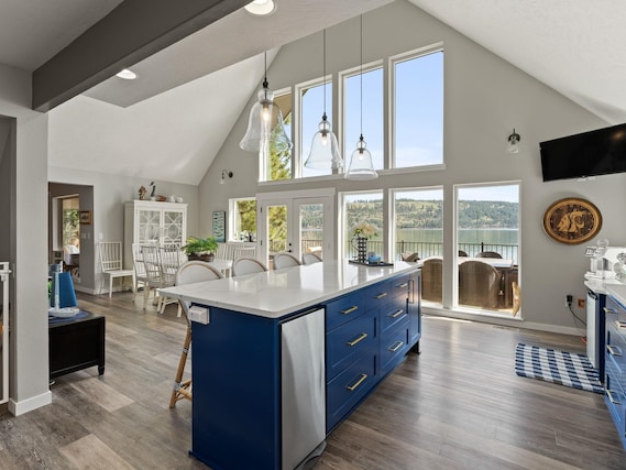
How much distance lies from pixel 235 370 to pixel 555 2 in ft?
10.8

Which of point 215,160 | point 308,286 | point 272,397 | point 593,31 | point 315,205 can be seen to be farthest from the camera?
point 215,160

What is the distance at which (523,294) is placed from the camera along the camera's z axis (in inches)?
172

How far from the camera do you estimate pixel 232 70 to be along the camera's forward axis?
6261 mm

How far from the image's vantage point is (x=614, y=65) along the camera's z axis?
275 centimetres

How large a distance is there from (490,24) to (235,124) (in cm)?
524

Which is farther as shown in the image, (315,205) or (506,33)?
(315,205)

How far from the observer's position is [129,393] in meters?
2.55

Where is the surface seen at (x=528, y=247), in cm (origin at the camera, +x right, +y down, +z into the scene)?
(274, 15, 434)

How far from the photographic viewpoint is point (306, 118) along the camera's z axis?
21.3 ft

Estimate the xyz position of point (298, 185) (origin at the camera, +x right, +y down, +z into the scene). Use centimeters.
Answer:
(-27, -93, 634)

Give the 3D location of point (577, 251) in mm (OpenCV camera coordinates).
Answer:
(3135, 195, 4063)

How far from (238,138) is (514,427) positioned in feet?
22.4

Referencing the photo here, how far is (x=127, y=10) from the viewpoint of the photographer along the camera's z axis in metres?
1.62

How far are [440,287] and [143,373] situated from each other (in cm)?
399

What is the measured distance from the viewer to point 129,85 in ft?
8.23

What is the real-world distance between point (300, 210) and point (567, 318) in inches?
167

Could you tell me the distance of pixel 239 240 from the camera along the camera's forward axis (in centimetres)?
752

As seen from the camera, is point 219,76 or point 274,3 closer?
point 274,3

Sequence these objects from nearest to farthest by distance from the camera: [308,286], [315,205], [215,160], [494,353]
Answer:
1. [308,286]
2. [494,353]
3. [315,205]
4. [215,160]

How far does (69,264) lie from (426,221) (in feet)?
24.7

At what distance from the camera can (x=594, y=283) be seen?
284cm

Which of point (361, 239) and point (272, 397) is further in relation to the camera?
point (361, 239)
